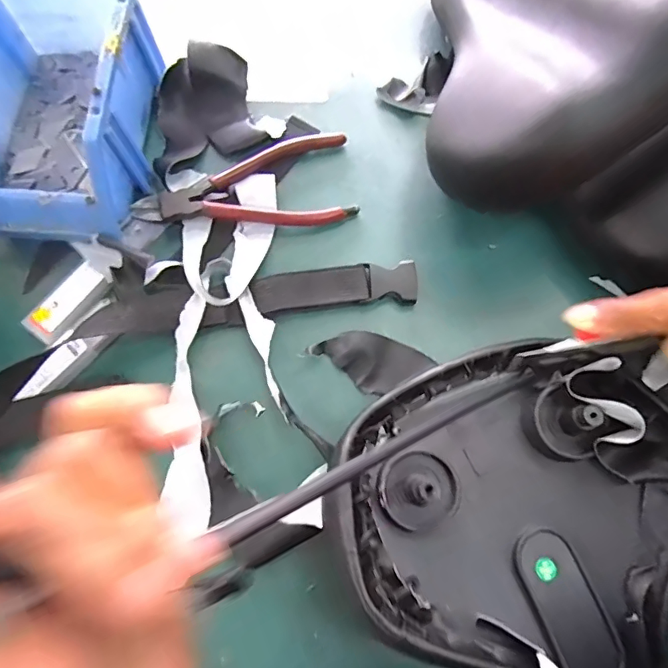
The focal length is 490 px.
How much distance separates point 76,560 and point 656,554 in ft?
0.838

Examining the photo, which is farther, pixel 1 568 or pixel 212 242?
pixel 212 242

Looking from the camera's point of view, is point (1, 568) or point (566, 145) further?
point (566, 145)

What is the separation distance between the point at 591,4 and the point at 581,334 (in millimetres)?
179

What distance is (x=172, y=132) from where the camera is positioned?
373mm

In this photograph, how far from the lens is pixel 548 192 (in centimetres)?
27.7

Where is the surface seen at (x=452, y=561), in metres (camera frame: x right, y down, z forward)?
(0.058, 0.112, 0.241)

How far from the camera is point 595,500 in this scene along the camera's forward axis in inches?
9.93

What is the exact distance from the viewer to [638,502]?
24.7cm

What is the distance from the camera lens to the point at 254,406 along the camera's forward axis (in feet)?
1.017

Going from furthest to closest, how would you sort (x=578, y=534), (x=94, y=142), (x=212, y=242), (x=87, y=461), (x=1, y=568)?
(x=212, y=242) > (x=94, y=142) > (x=578, y=534) > (x=87, y=461) > (x=1, y=568)

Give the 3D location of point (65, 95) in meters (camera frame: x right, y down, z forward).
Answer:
(-0.208, -0.184, 0.380)

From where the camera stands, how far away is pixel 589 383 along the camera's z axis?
0.259m

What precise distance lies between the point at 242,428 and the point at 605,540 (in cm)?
20.6

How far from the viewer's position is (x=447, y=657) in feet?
0.695

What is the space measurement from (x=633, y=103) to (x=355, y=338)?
0.634 feet

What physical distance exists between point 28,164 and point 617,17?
1.273ft

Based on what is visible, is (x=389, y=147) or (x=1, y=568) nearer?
(x=1, y=568)

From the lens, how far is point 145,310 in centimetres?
31.3

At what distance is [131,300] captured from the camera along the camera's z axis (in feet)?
1.029

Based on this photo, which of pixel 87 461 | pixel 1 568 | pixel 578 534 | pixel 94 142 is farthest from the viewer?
pixel 94 142

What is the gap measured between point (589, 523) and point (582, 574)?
0.024m

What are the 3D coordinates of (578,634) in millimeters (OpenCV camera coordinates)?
(117, 145, 236)
